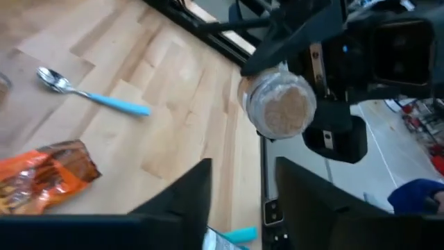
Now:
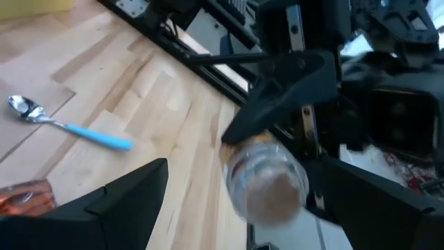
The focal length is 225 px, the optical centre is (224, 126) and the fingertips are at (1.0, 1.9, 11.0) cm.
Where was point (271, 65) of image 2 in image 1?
[282, 12]
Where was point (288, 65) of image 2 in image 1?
[298, 8]
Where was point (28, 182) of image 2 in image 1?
[64, 142]
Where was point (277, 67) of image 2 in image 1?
[287, 13]
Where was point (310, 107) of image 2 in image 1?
[318, 49]
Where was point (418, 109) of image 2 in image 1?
[417, 38]
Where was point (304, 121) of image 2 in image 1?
[313, 65]
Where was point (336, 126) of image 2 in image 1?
[343, 66]
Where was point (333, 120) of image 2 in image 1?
[339, 63]
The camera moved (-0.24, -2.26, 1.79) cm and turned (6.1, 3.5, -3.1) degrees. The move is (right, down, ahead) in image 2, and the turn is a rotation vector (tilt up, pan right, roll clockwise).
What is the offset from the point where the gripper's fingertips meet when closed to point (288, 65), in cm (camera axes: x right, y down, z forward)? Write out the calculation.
Same point in image 1: (298, 8)
Lens distortion: small
With the camera's turn undone = (298, 8) rotated by (-6.1, -3.5, 3.1) degrees = (285, 42)
Shift in y = 42 - 65 = -23 px
Pixels from centre = 42 - 126 = -84 px
Depth = (focal length · move down - pixels from centre · move ahead) / shift = (225 · (-2.26) - (-84) · 1.79) / (-23) = (-508.5 - (-150.36)) / (-23) = -358.14 / (-23) = 15.6 cm
Right of the camera = (x - centre x) · depth / focal length = (288 - 224) · 15.6 / 225 = 4.4 cm
Down from the camera = (y - centre y) · depth / focal length = (65 - 126) · 15.6 / 225 = -4.2 cm
From the fingertips = (right, down, depth) - fingertips = (4.4, -4.2, 15.6) - (1.0, 1.9, 11.0) = (3.4, -6.1, 4.6) cm
Would closing now pinch that exact spot? no
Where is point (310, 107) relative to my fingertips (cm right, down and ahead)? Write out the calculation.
Same point in image 1: (318, 49)
Lens distortion: small
With the camera's turn undone = (318, 49) rotated by (-6.1, -3.5, 3.1) degrees = (303, 81)
Shift in y = 81 - 107 = -26 px
Pixels from centre = 81 - 126 = -45 px
Depth = (focal length · move down - pixels from centre · move ahead) / shift = (225 · (-2.26) - (-45) · 1.79) / (-26) = (-508.5 - (-80.55)) / (-26) = -427.95 / (-26) = 16.5 cm
Right of the camera = (x - centre x) · depth / focal length = (310 - 224) · 16.5 / 225 = 6.3 cm
Down from the camera = (y - centre y) · depth / focal length = (107 - 126) · 16.5 / 225 = -1.4 cm
From the fingertips = (right, down, depth) - fingertips = (6.3, -1.4, 16.5) - (1.0, 1.9, 11.0) = (5.3, -3.3, 5.5) cm
Would closing now pinch that exact spot? no
